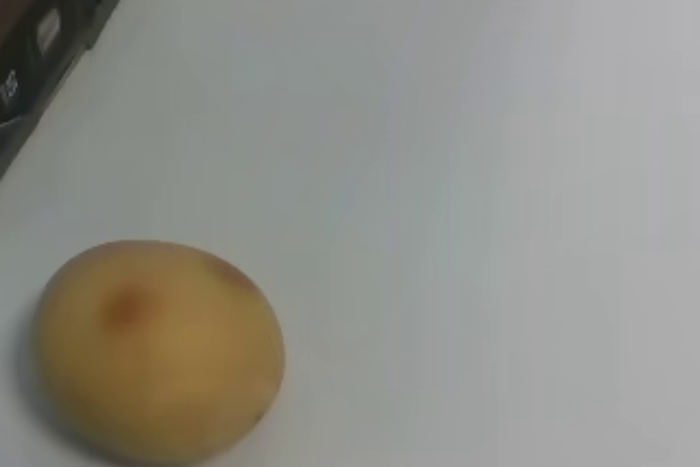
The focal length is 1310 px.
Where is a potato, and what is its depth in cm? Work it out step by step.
Position in the image: (162, 350)
Opposite edges: (29, 353), (284, 353)
Apparent size = 284 − 29 = 255 px
Actual size ≈ 7.6 cm
Distance from the camera = focal length × actual size / apparent size = 1310 × 7.6 / 255 = 39.0 cm
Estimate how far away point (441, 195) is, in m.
0.454
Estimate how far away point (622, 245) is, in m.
0.441
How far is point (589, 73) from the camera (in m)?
0.486
